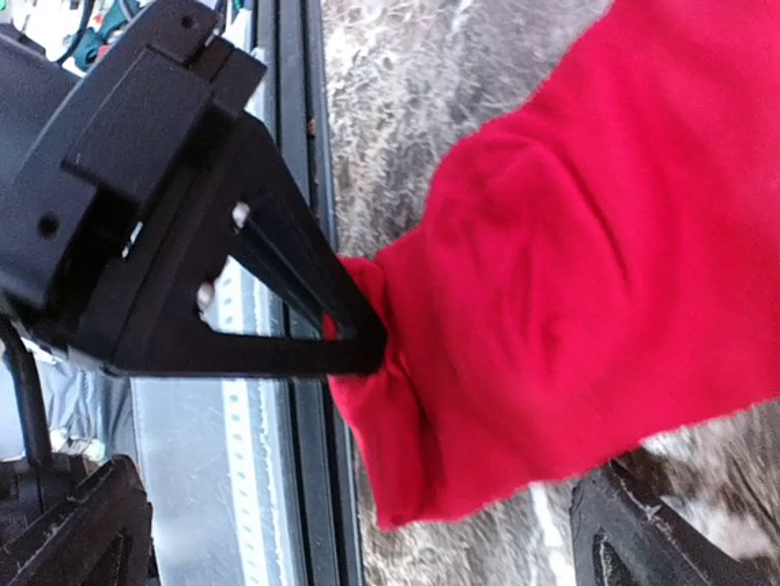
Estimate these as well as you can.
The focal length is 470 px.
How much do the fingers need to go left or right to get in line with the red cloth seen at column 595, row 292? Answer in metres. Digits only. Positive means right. +0.04
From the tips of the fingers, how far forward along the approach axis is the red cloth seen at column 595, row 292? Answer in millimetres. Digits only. 24
